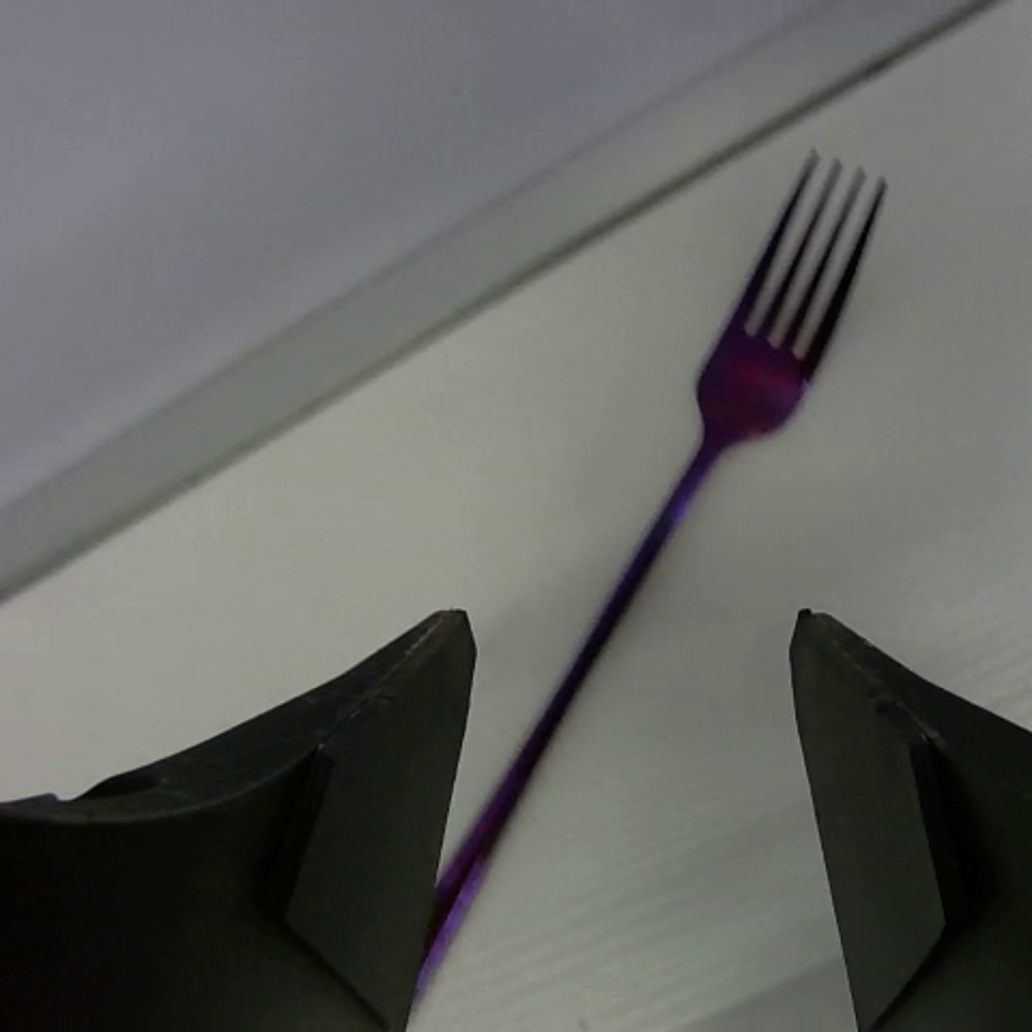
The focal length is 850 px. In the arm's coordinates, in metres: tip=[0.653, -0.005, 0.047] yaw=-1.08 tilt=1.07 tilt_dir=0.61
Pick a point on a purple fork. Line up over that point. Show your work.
Purple fork: at (755, 385)
Where the gripper would land: (664, 641)
Gap right in the picture: about 0.022 m
Gap up in the picture: about 0.055 m
Picture right, in the arm's axes = (cos(yaw), sin(yaw)) = (cos(-1.08), sin(-1.08)) = (0.471, -0.882)
Picture up, in the arm's axes = (-sin(yaw), cos(yaw)) = (0.882, 0.471)
Move = gap right * picture right + gap up * picture up = 0.022 * (0.471, -0.882) + 0.055 * (0.882, 0.471) = (0.059, 0.007) m
New position = tip + move = (0.653, -0.005) + (0.059, 0.007) = (0.712, 0.002) m
Length of the move = sqrt(0.059^2 + 0.007^2) = 0.059 m
Lined up before moving (within 0.02 m)? 0.059 >= 0.02, so no
